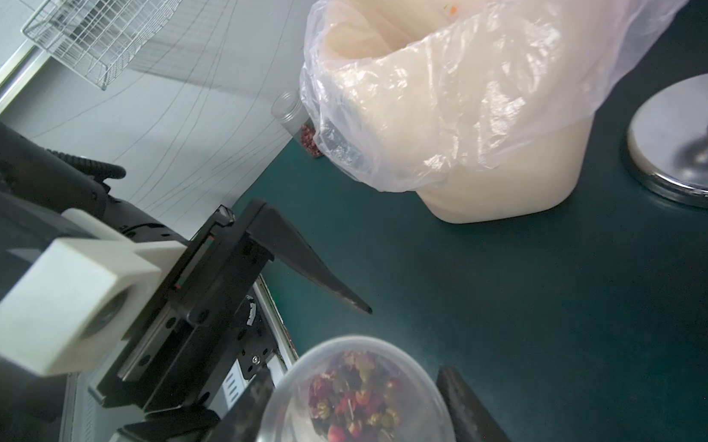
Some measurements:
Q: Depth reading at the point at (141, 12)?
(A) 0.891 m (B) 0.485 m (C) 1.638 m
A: (B) 0.485 m
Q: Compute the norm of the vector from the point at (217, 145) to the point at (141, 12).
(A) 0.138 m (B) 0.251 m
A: (B) 0.251 m
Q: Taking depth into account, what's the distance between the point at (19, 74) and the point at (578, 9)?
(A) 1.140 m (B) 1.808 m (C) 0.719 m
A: (C) 0.719 m
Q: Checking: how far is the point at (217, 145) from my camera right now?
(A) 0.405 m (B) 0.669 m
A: (B) 0.669 m
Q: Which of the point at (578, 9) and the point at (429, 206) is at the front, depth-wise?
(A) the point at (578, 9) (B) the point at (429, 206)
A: (A) the point at (578, 9)
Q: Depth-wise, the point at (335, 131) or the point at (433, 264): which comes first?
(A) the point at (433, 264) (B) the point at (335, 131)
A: (B) the point at (335, 131)
